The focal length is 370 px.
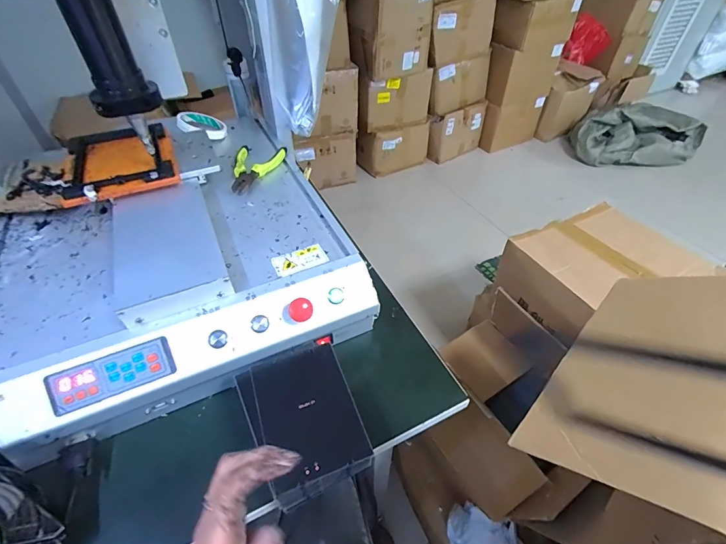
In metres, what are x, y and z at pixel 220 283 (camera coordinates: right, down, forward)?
(-0.170, 0.013, 0.439)

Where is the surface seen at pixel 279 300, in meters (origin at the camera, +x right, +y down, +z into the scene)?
(-0.105, 0.036, 0.461)

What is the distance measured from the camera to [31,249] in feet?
1.715

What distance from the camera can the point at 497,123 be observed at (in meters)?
2.368

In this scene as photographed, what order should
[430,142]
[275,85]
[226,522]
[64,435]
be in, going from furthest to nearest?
1. [430,142]
2. [275,85]
3. [64,435]
4. [226,522]

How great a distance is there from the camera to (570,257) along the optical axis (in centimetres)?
97.3

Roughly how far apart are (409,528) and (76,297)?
0.991 metres

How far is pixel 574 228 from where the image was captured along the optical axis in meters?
1.039

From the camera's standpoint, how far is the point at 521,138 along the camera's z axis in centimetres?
260.4

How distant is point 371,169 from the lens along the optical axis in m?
2.246

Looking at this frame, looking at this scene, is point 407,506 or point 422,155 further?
point 422,155

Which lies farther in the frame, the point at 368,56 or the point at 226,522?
the point at 368,56

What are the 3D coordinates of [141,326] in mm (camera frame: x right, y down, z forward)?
(-253, 63, 422)

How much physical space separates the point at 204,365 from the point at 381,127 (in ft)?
6.282

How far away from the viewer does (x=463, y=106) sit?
2.246m

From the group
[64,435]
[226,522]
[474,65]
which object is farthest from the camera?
[474,65]

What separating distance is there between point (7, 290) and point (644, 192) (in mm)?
2865

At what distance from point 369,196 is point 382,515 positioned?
5.331 ft

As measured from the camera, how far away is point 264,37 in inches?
24.01

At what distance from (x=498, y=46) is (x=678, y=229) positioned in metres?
1.455

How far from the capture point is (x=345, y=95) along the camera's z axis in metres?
1.840

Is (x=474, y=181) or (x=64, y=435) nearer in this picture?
(x=64, y=435)

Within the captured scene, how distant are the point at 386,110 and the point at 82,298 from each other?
1.872 metres
